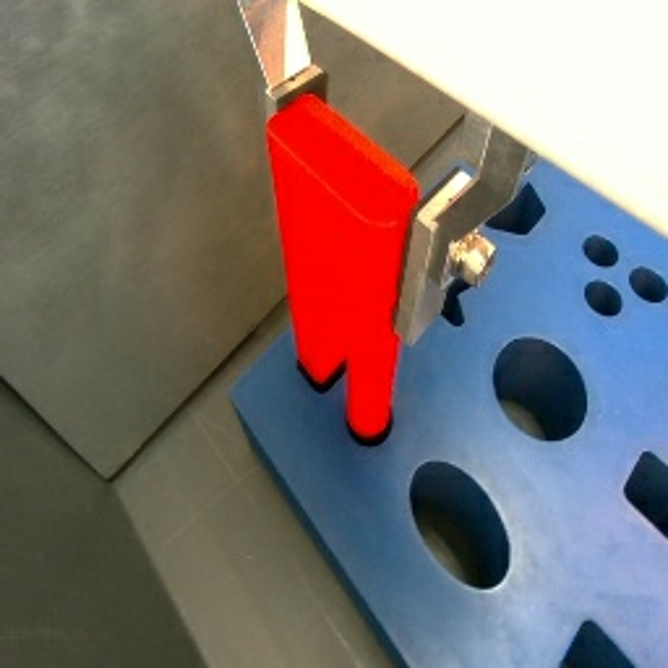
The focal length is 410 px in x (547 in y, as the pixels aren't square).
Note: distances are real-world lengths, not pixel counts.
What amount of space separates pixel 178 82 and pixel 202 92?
14mm

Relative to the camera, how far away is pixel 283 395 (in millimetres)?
204

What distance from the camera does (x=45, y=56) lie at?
21.6 centimetres

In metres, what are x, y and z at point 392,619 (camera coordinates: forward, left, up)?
(0.156, -0.026, -0.082)

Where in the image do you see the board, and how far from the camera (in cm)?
(520,523), 16.9 cm

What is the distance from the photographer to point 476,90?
2.95 inches

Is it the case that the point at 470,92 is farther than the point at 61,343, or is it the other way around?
the point at 61,343

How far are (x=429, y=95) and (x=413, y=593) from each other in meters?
0.30

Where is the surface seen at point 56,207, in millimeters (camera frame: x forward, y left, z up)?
(220, 147, 53)

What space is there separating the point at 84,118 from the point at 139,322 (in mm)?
89

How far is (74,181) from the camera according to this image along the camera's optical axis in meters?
0.22

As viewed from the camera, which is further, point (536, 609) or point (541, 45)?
point (536, 609)

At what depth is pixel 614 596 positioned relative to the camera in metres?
0.15

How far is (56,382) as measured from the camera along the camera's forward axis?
222mm

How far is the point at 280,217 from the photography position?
0.15m

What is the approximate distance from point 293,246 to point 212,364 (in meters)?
0.14

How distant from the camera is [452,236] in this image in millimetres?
108
